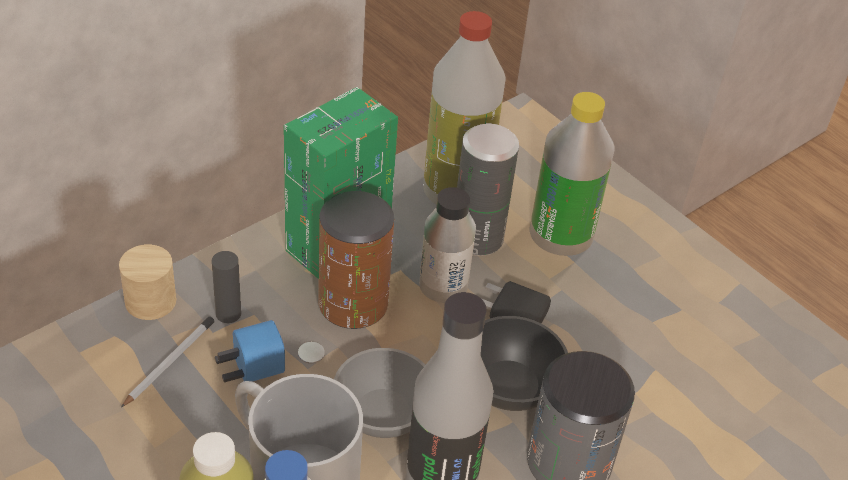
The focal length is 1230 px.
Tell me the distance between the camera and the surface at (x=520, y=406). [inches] 41.9in
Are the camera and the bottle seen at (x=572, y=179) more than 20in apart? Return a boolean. True
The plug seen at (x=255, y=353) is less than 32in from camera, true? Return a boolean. False
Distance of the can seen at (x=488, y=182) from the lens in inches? 45.5in
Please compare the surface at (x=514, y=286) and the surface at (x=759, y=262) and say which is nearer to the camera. The surface at (x=514, y=286)
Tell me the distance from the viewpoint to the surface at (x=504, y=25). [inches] 117.8in
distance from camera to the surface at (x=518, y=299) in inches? 45.8in
